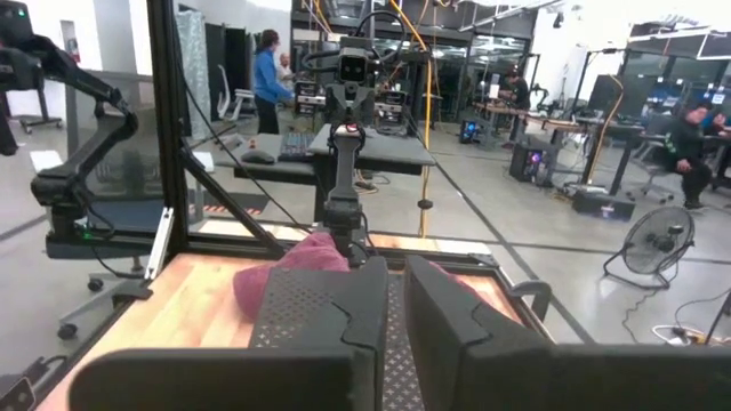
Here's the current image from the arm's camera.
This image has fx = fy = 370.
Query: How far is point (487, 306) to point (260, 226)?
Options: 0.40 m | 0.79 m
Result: 0.79 m
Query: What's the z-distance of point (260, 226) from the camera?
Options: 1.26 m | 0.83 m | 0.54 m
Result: 0.83 m
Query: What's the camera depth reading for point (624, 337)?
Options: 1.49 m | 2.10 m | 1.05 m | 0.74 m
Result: 2.10 m
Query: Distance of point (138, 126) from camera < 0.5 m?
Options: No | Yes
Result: No
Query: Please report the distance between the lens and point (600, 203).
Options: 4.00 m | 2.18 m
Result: 4.00 m
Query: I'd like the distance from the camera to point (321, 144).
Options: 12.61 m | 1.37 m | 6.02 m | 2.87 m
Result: 1.37 m
